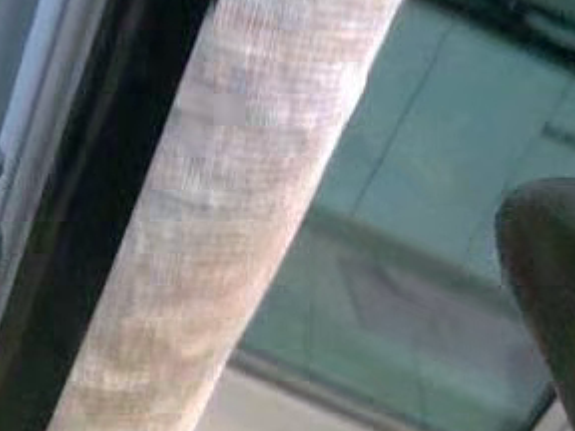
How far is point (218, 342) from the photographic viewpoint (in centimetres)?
11.9

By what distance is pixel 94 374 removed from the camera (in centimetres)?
11.6

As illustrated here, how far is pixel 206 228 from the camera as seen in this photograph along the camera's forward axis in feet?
0.348

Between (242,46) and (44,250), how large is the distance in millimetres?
39

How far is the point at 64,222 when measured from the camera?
0.106 metres

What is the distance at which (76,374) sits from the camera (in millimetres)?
116

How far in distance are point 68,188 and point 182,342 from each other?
2.8 centimetres

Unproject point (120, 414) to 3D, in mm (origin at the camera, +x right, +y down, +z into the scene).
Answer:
(-25, 29, 121)

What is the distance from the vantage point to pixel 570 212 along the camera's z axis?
91mm

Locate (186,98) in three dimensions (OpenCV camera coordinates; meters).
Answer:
(-0.012, -0.014, 0.097)

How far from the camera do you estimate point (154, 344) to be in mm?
115

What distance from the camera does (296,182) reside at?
105mm

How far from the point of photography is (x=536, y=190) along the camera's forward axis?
3.88 inches

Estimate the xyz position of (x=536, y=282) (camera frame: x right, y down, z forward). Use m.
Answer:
(0.028, 0.007, 0.097)
